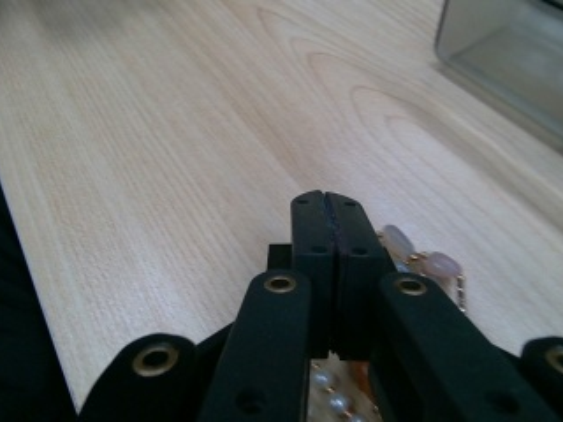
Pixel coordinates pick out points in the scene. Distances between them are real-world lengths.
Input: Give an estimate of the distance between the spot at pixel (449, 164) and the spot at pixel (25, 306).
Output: Around 0.155 m
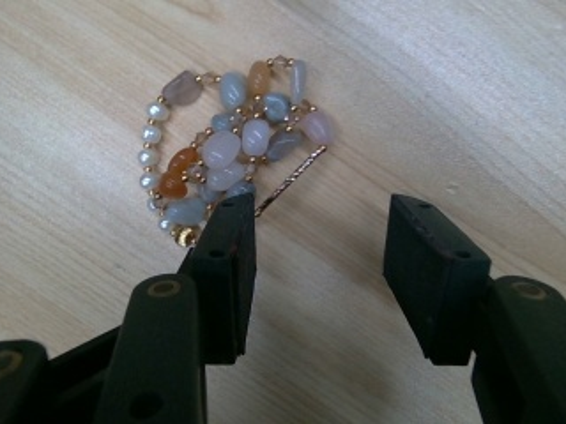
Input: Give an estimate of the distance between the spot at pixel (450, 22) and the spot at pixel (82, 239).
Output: Around 0.127 m
